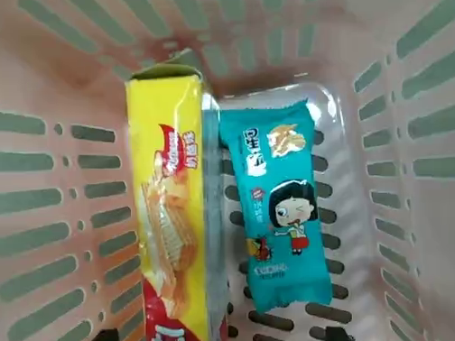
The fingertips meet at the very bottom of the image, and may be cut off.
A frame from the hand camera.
the pink basket at pixel (37, 108) along-axis offset from fingertips: 0.7 in
required lateral move for the pink basket at pixel (37, 108): left
sideways offset of the yellow packet at pixel (172, 262) from fingertips: left 0.9 in
